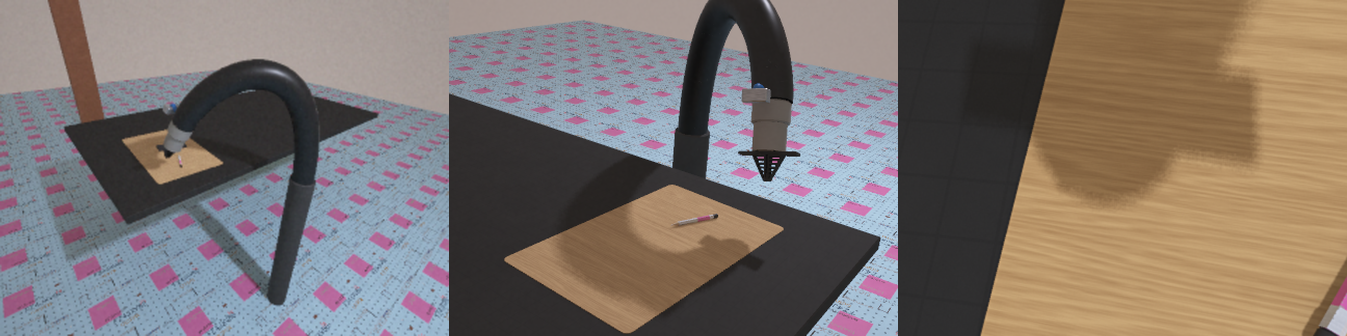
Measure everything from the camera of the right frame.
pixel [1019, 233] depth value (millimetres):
238
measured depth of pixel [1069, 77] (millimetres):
260
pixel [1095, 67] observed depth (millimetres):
261
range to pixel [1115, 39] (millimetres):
265
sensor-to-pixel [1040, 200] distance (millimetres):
242
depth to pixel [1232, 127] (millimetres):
246
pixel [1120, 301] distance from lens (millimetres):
225
